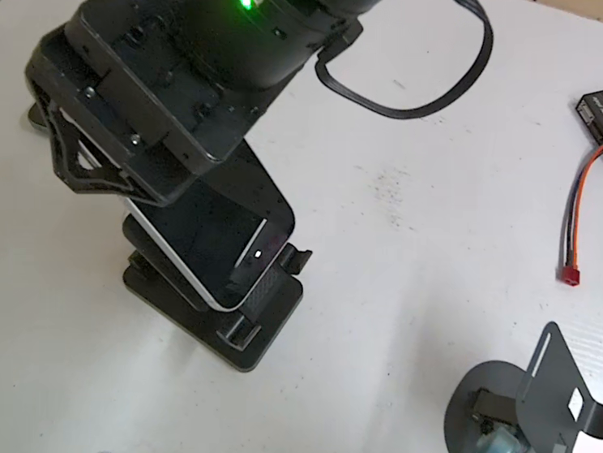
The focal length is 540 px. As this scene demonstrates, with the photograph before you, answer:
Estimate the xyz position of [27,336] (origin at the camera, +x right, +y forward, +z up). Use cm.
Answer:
(-17.7, 39.7, -6.5)

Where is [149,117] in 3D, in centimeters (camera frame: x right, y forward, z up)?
(-5.2, 19.7, 3.7)

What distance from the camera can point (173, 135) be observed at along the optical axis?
19.7 centimetres

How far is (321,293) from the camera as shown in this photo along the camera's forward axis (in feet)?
1.336

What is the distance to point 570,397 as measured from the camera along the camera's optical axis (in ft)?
1.023

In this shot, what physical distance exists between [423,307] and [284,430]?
12.5 cm

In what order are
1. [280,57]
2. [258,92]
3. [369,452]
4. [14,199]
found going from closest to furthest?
[280,57], [258,92], [369,452], [14,199]

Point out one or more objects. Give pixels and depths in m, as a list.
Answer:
- black phone stand [245,332]: 0.331 m

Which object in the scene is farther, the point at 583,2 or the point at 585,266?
the point at 583,2

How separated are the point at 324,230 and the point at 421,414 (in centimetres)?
14.4

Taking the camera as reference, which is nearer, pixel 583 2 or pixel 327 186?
pixel 327 186

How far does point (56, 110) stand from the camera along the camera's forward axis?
21.4 cm

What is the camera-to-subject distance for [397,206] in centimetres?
43.9

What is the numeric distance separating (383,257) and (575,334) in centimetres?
15.3

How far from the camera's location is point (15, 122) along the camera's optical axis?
0.475 metres

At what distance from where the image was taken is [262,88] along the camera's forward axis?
0.214 metres

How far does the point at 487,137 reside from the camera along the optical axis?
470 mm

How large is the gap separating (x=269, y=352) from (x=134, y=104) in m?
0.230
